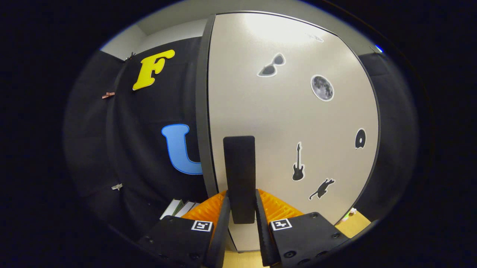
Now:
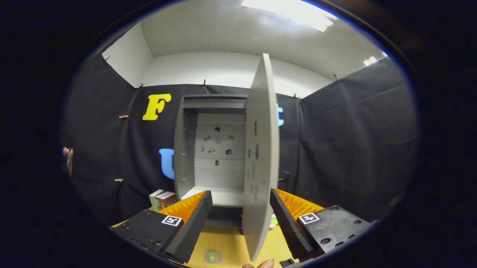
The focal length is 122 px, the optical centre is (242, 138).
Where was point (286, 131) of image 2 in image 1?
hidden
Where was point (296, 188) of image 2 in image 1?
hidden
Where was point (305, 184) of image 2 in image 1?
hidden
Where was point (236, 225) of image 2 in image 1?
hidden
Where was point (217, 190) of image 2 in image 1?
hidden
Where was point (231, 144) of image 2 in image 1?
hidden
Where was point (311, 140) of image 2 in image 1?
hidden
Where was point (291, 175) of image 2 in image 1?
hidden
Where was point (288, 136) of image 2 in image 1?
hidden
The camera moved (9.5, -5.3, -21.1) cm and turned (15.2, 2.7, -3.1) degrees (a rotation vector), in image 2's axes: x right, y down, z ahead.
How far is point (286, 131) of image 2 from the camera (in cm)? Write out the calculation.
Same point in image 1: hidden, so can't triangulate
Depth: about 137.6 cm
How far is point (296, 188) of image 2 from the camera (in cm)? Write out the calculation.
Same point in image 1: hidden, so can't triangulate
Depth: about 127.2 cm
